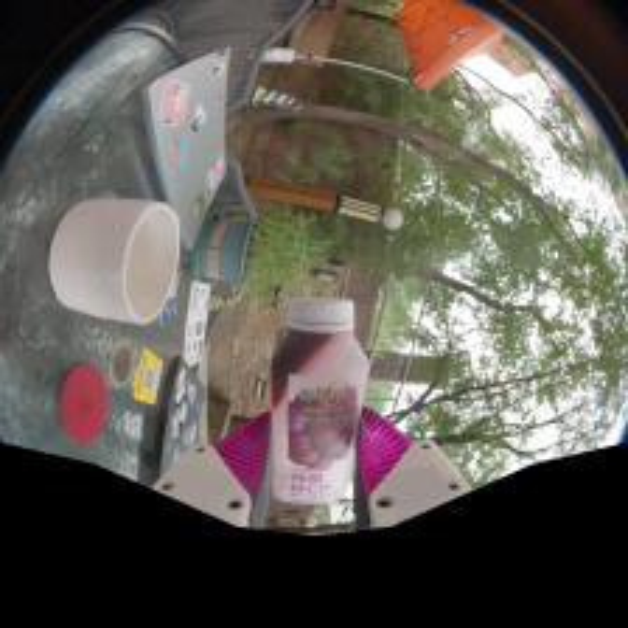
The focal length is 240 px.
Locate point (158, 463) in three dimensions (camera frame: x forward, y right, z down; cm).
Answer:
(34.6, -32.3, 31.2)

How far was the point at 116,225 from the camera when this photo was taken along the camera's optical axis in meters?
0.12

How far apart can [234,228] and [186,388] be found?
365mm

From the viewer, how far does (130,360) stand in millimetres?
272

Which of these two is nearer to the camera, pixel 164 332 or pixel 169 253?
pixel 169 253

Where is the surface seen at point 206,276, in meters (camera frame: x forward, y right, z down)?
(0.490, -0.237, -0.079)

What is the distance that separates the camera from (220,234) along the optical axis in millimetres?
452

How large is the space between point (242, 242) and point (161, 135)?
0.942 feet

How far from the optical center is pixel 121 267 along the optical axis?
0.407 ft

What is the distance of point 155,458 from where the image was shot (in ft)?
1.11

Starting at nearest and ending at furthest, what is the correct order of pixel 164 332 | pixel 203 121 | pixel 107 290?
pixel 107 290
pixel 203 121
pixel 164 332

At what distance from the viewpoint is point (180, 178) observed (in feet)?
0.89

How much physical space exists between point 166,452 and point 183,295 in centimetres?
32.6

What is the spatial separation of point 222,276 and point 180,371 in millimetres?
218

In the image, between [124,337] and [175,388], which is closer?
[124,337]

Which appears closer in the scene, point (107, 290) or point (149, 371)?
point (107, 290)

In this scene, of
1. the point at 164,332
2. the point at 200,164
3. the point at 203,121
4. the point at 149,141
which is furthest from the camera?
the point at 164,332

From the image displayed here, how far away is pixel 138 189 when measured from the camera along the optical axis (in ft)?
0.68

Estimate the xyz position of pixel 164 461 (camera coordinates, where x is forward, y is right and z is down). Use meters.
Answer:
(0.338, -0.296, 0.291)

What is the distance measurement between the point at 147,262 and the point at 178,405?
1.240 ft

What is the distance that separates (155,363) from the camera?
0.36m

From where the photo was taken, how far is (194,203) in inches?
13.88

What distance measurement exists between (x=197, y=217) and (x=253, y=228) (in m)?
0.12
